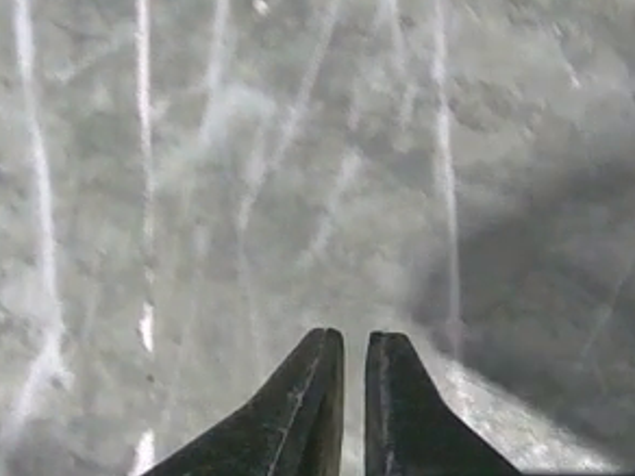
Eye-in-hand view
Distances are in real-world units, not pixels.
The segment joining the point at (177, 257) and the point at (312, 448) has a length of 3.7 inches.
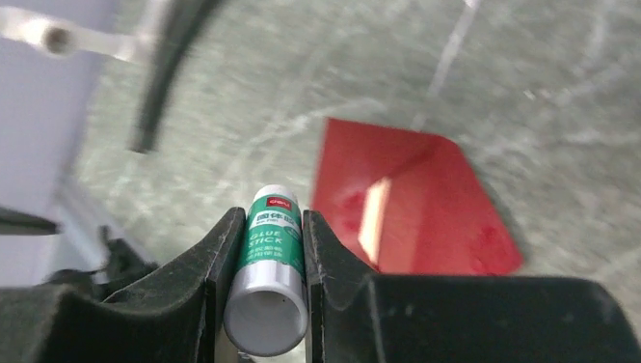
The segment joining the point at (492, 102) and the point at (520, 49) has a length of 1.7 inches.
